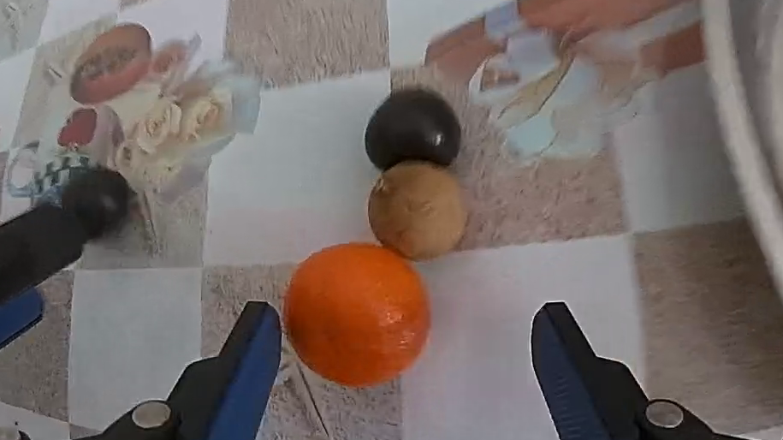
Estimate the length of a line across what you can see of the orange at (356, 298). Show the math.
Real size ≈ 3.5 cm
Endpoints: (356, 243), (356, 385)
Apparent size = 385 − 243 = 142 px
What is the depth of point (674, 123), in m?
0.14
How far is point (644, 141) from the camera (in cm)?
14.2
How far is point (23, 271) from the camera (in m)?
0.10
